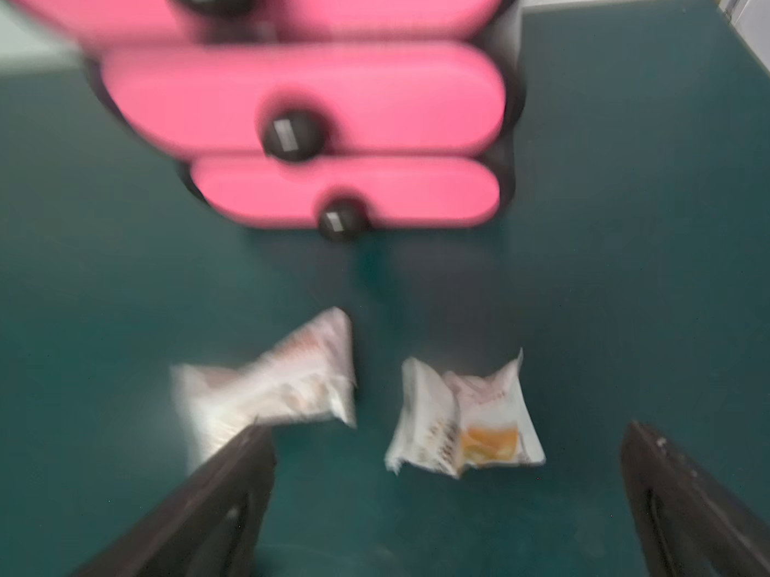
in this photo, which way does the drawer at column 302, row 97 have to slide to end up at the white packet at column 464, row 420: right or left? right
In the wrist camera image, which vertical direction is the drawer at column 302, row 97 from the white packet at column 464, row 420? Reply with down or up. up
